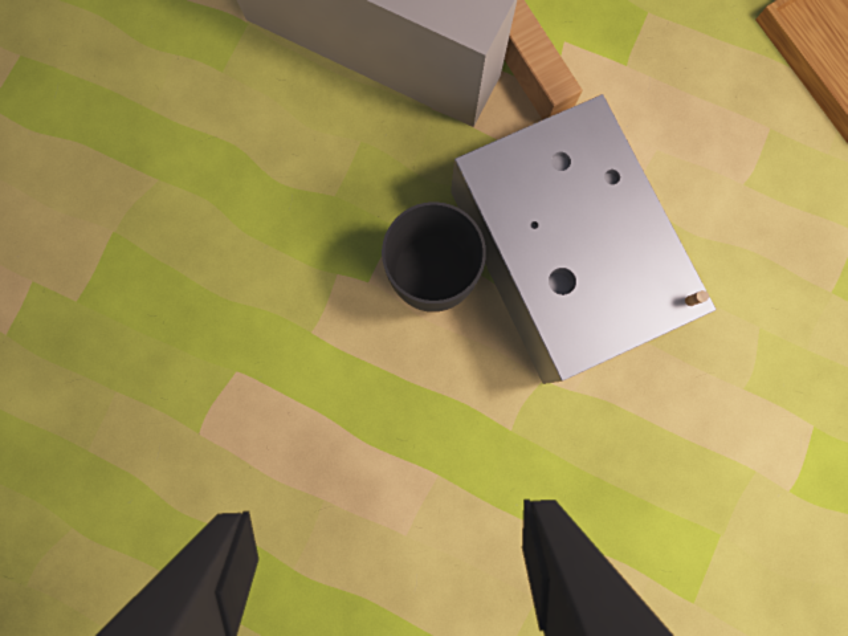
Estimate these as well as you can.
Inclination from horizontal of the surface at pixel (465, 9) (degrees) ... 0
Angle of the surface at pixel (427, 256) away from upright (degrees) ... 90
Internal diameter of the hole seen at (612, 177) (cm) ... 1
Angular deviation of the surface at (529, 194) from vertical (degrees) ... 90
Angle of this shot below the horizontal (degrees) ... 82
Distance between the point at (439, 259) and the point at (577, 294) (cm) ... 9
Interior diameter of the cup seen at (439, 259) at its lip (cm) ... 5
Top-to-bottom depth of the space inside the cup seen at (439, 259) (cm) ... 5
